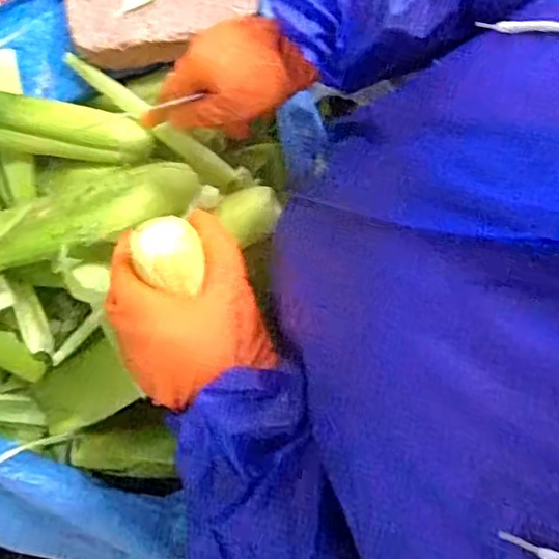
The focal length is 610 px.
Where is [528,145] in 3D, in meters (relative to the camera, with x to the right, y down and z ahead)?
(0.092, -0.051, 0.225)

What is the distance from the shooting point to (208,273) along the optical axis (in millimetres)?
396

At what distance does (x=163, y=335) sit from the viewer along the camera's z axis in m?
0.382

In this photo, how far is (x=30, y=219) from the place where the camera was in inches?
19.78

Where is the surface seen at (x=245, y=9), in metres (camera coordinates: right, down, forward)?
(-0.031, -0.250, 0.524)

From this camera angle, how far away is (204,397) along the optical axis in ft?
1.243

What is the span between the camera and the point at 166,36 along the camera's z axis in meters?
0.519

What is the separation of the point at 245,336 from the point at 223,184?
25.9 cm

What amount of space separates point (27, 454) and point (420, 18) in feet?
1.604

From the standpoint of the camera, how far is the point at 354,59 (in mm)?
375

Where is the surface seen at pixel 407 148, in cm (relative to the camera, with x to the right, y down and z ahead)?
(5.9, -6.2, 27.9)

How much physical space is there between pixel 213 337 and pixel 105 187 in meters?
0.220

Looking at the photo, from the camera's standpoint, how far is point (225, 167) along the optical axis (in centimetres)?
60.4

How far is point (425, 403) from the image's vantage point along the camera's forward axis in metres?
0.246

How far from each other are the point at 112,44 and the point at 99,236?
17.5 centimetres

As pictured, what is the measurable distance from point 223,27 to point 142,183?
0.176 meters

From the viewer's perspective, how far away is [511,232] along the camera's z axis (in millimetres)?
215
